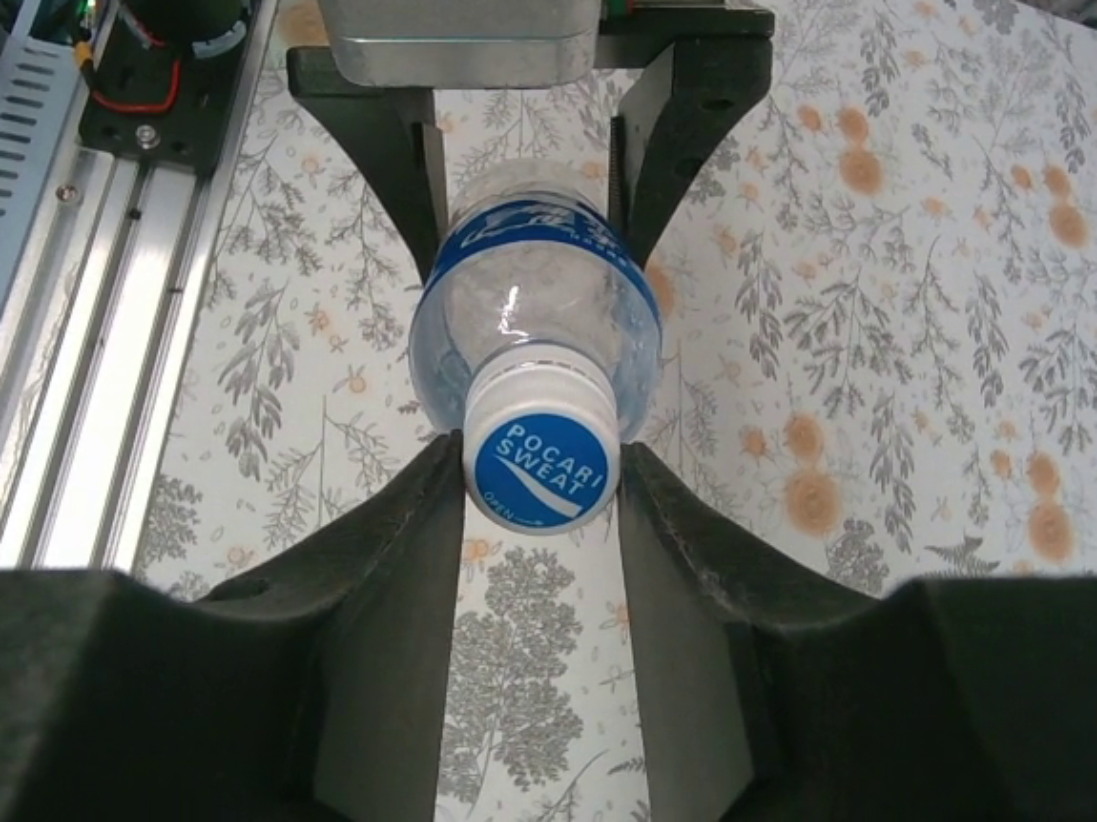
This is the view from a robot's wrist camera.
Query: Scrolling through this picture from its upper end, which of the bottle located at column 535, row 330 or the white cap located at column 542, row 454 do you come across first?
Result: The bottle
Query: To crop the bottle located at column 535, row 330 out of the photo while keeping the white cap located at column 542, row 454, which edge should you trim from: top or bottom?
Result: Top
